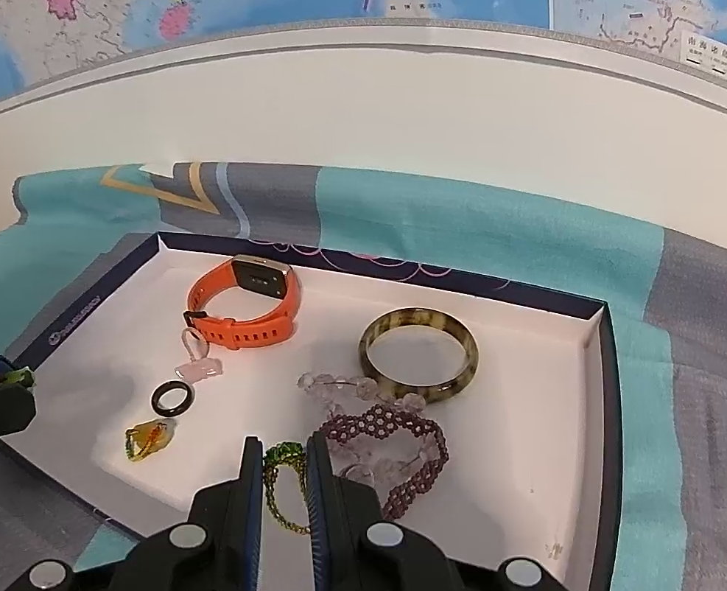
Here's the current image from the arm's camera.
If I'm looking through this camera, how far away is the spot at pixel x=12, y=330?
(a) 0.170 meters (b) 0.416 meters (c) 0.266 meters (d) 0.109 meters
c
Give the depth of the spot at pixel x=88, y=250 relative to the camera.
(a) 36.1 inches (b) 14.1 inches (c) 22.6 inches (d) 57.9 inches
b
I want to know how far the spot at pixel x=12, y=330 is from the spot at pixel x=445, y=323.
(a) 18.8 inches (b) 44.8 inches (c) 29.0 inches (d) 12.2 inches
d
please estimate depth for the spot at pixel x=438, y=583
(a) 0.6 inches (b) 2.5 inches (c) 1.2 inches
b
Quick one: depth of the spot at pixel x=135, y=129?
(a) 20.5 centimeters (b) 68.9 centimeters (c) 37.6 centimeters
c
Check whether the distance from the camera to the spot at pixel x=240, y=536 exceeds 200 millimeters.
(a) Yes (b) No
b
